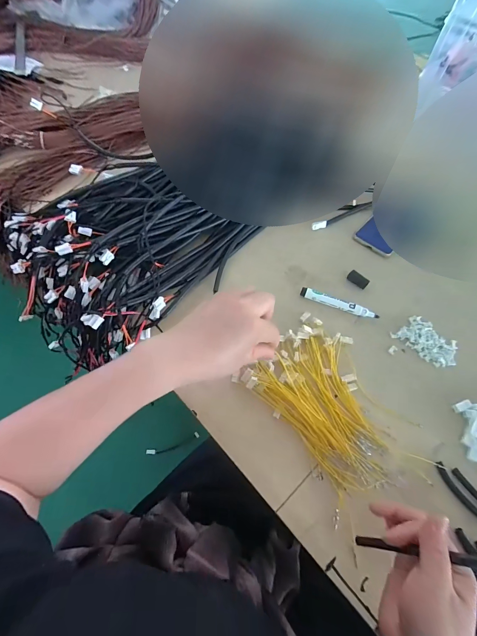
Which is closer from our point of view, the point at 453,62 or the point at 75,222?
the point at 75,222

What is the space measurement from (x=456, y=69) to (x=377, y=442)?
0.793 meters

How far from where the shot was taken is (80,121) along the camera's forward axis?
65.4 centimetres

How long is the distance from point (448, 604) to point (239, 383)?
27.4 cm

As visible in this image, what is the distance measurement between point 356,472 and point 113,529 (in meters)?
0.328

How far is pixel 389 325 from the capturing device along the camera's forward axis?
47.3 cm

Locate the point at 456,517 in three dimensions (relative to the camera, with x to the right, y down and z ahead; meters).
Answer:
(0.256, 0.235, 0.352)

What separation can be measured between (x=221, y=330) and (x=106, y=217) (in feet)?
1.141

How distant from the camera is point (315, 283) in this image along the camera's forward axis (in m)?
0.503

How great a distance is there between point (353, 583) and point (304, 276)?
40.0 cm

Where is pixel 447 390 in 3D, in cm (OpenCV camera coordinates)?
(29.6, 10.3, 42.4)

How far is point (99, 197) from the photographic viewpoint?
48.4 cm

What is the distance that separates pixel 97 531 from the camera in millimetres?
408

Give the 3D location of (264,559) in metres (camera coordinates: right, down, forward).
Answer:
(0.034, 0.318, 0.394)

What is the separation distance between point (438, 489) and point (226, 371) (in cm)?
31.1

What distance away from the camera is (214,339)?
25.9 centimetres

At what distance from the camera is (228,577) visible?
31.8 cm

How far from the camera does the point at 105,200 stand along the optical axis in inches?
19.14

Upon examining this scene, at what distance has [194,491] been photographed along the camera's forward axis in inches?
19.94

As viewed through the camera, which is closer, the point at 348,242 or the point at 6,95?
the point at 348,242

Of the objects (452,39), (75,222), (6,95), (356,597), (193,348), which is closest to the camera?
(193,348)

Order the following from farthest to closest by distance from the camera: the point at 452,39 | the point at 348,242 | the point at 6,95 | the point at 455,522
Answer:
1. the point at 6,95
2. the point at 452,39
3. the point at 348,242
4. the point at 455,522

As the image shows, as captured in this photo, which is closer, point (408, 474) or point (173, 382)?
point (173, 382)
